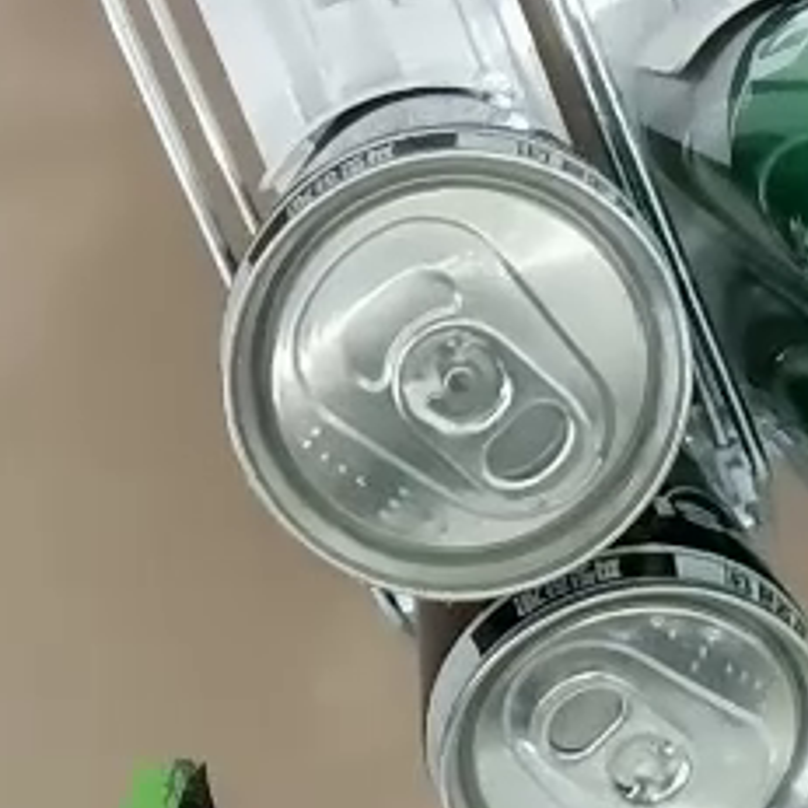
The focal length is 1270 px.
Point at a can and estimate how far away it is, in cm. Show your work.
Position in the image: (459, 379)
Opposite edges: (259, 231), (656, 488)
Apparent size = sqrt((656 - 259)**2 + (488 - 231)**2) = 473 px
Physical size ~ 5.5 cm
Depth = focal length * physical size / apparent size = 1270 * 5.5 / 473 = 14.8 cm
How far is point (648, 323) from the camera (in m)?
0.14
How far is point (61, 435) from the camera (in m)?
0.28
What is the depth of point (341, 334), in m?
0.14
